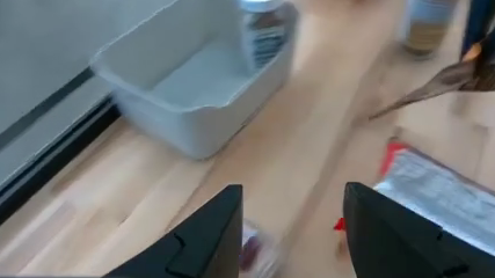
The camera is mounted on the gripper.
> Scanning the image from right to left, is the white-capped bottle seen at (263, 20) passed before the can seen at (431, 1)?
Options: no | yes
no
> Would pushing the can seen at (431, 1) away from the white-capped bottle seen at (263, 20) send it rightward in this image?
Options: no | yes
yes
